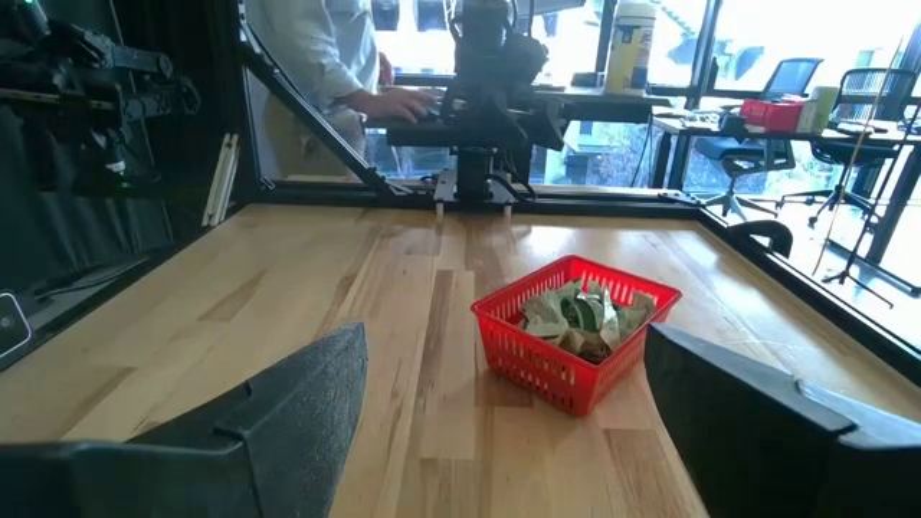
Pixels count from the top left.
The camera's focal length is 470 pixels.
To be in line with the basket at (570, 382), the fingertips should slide 5.7cm to the right.
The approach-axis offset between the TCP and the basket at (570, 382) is 17.1cm.
